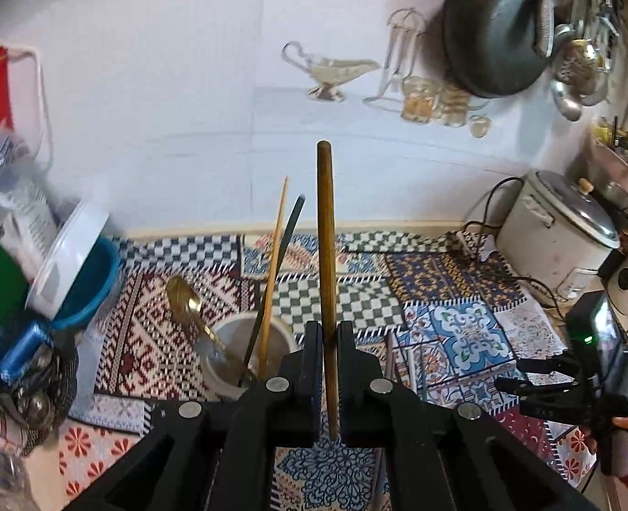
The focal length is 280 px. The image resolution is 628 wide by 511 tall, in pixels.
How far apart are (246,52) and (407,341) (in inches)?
17.33

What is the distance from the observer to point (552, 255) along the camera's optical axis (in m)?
0.37

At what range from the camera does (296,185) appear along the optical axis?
0.43m

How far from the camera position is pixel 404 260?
497 mm

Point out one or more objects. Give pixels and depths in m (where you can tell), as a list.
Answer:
- brown wooden stick (326, 248): 0.116 m
- pale chopstick (274, 266)
- patterned cloth (464, 335): 0.381 m
- gold spoon (187, 308): 0.223 m
- white cup (234, 358): 0.258 m

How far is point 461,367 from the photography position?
33.9cm

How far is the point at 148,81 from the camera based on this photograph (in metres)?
0.27

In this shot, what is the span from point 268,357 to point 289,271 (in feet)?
0.59

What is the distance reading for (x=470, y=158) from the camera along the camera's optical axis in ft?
1.45

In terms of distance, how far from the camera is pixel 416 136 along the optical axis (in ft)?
1.31

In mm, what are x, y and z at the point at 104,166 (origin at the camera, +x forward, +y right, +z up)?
(327, -319, 133)

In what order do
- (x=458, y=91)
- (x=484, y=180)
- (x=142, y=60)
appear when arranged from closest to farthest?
1. (x=142, y=60)
2. (x=458, y=91)
3. (x=484, y=180)

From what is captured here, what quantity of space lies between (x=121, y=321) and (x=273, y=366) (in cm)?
24.8

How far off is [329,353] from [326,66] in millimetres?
345

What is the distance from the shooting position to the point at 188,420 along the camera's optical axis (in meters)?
0.06

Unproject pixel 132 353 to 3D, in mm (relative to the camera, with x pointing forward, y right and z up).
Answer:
(303, -243, -128)

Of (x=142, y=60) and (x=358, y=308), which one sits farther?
(x=358, y=308)

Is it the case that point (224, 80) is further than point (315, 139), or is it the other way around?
point (315, 139)
